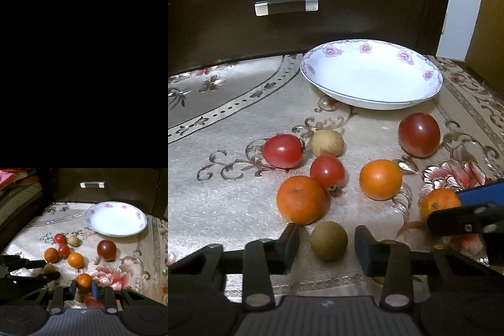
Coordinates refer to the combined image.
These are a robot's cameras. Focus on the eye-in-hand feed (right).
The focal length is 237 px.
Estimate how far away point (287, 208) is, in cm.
15.7
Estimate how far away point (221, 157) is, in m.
0.21
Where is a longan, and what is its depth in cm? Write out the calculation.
Pixel: (329, 240)
Edge pixels: (310, 242), (347, 242)
Size in the image = 347 - 310 = 37 px
Real size ~ 2.4 cm
Depth = focal length * real size / size in the image = 237 * 2.4 / 37 = 15.4 cm
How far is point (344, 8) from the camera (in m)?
0.29
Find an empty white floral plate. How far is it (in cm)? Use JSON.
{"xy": [420, 60], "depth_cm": 28.8}
